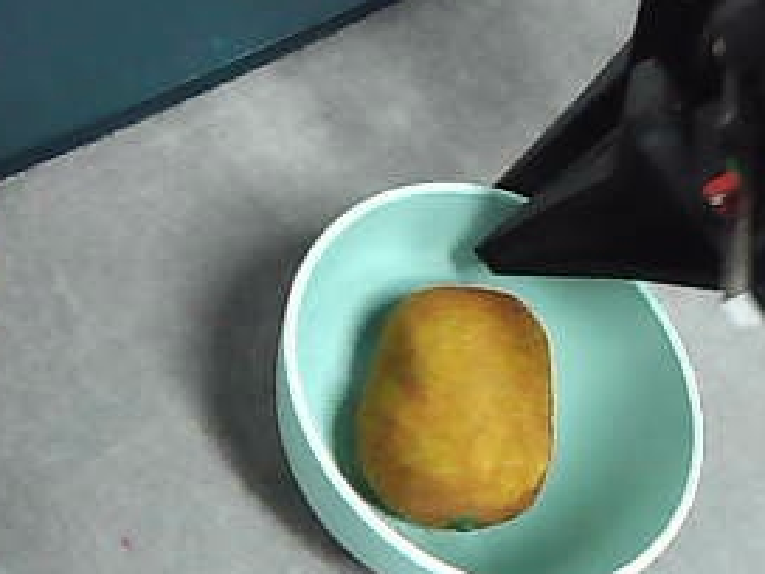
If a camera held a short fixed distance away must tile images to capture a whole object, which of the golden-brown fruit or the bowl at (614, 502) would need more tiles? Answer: the bowl
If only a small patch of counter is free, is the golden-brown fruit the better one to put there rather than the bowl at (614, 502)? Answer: yes
